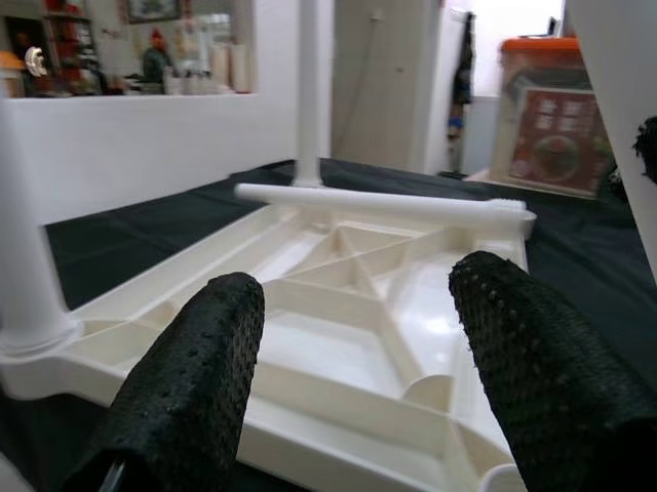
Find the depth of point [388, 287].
approximately 39.7 cm
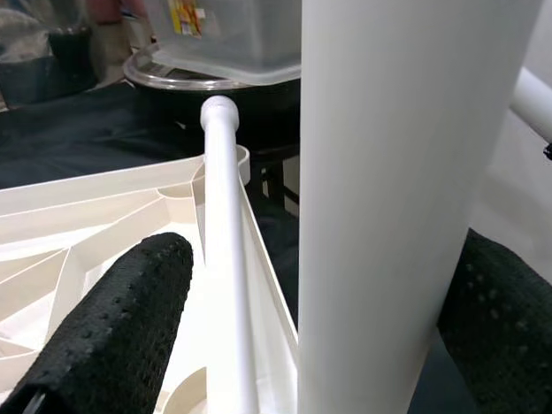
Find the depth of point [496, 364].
approximately 6.7 cm
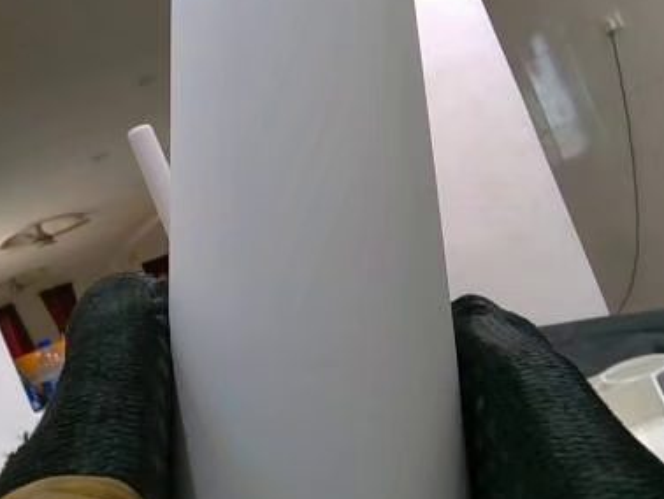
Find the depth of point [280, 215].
approximately 7.5 cm
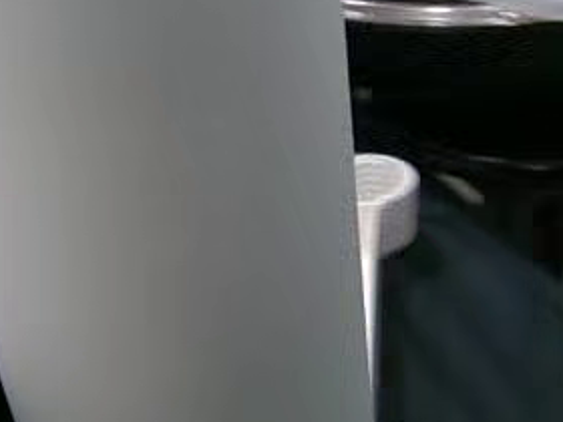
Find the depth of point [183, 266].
approximately 6.1 cm
